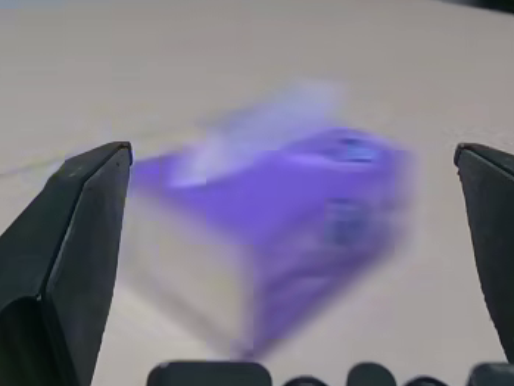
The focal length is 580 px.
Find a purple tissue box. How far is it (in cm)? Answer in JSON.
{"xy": [245, 251], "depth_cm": 22.4}
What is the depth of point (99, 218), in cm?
10.3
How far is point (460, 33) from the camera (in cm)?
72.3
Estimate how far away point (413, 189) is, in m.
0.37
